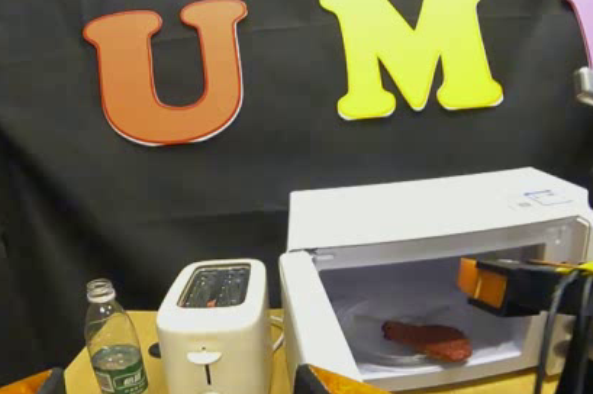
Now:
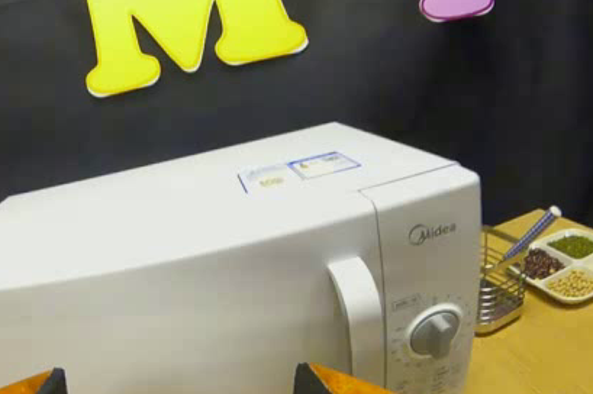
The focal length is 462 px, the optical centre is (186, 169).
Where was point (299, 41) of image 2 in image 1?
[497, 97]
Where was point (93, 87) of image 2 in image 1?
[342, 111]
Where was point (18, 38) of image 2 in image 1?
[285, 60]
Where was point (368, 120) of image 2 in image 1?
[546, 168]
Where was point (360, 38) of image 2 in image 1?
[539, 100]
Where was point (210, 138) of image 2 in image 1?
[424, 164]
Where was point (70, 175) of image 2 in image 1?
[313, 180]
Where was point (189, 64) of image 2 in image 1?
[417, 104]
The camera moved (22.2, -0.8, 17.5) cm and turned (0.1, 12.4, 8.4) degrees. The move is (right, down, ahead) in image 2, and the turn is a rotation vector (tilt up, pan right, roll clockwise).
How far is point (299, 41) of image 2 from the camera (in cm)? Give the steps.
In image 1: (497, 97)
Lens distortion: too large to triangulate
Depth by eye ≈ 67.4 cm
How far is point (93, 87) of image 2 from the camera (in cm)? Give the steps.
In image 1: (342, 111)
Lens distortion: too large to triangulate
Depth by eye ≈ 66.1 cm
